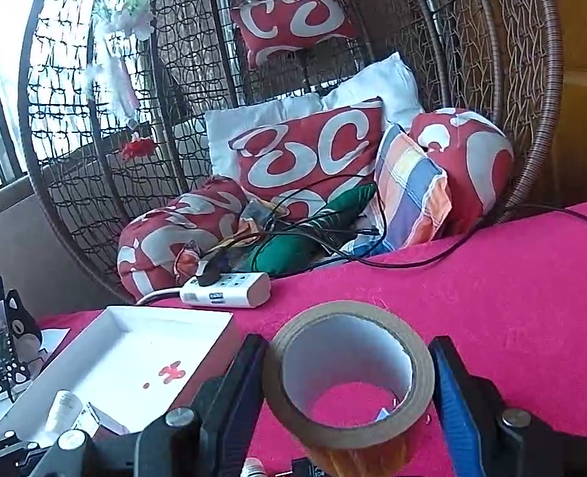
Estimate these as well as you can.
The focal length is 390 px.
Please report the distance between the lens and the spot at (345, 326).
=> About 12.1 cm from the camera.
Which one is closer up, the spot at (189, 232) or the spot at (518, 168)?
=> the spot at (518, 168)
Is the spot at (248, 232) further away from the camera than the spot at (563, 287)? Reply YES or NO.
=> YES
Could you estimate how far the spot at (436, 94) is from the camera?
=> It's about 81.6 cm away.
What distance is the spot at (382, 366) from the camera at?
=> It's 12.0 cm away.
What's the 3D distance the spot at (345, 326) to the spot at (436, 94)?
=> About 84.7 cm, straight-line.
